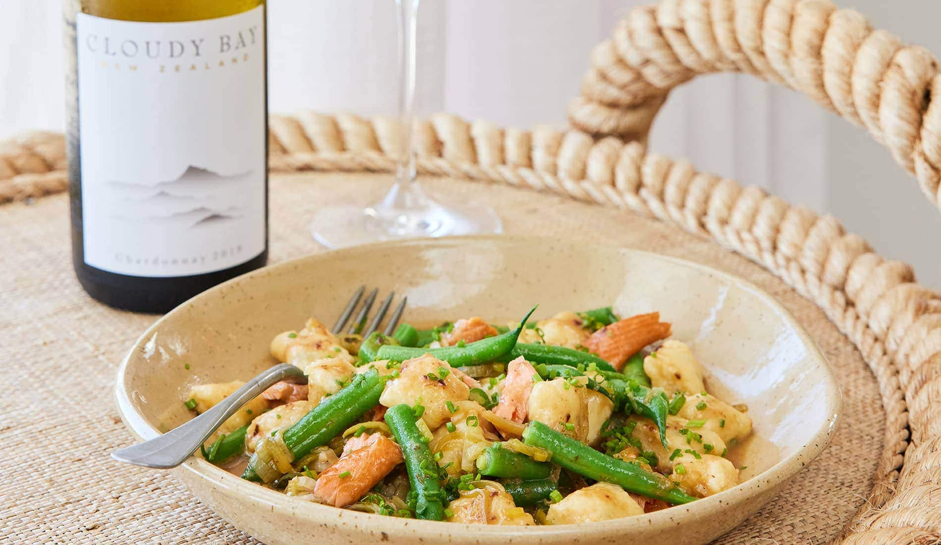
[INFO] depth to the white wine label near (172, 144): 66.1 centimetres.
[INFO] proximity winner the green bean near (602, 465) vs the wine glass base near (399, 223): The green bean.
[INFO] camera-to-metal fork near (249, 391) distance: 57.6 centimetres.
